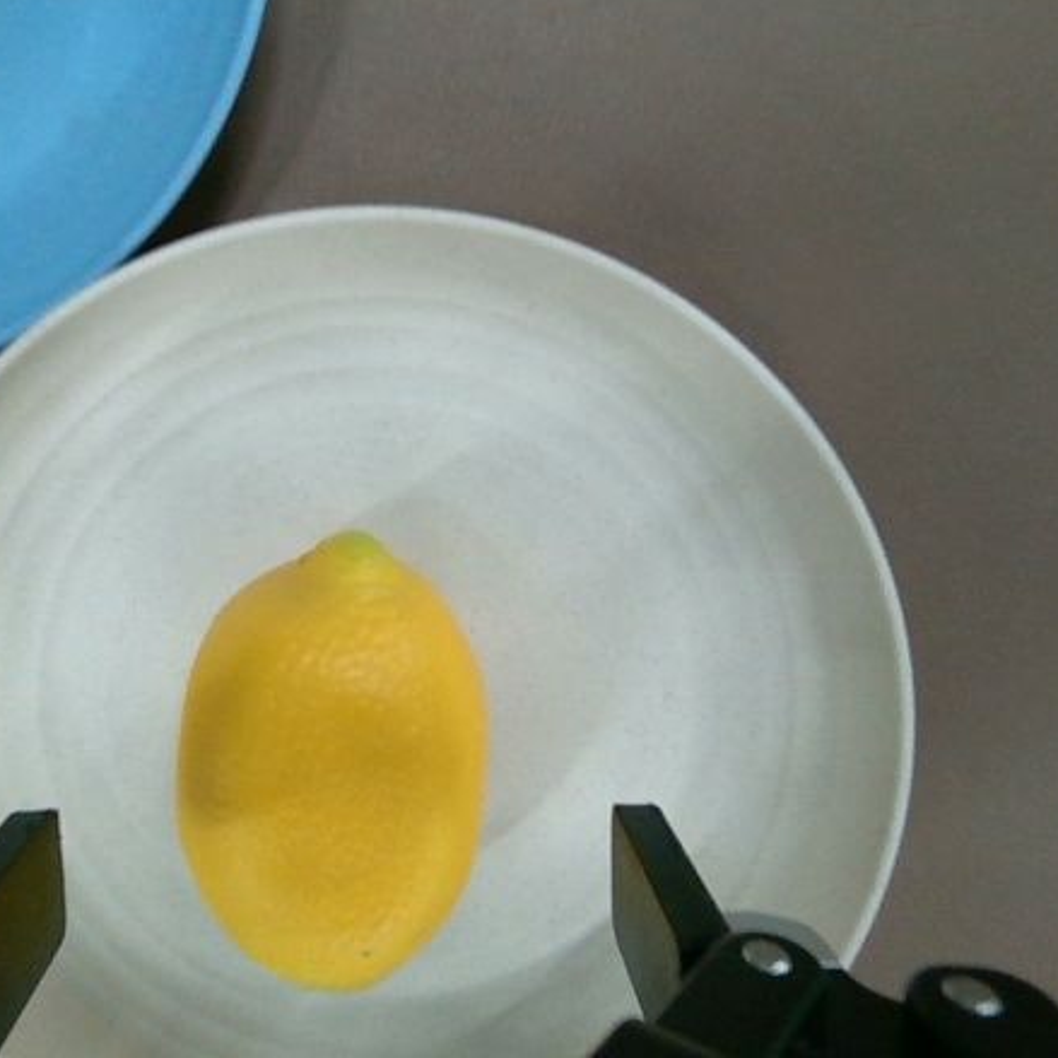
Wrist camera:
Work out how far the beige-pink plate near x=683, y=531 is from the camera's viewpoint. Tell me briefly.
It's 204 mm away.

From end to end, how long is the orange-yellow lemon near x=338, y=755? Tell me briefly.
It measures roughly 85 mm.

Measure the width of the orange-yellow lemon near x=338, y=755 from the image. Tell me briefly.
I'd estimate 59 mm.

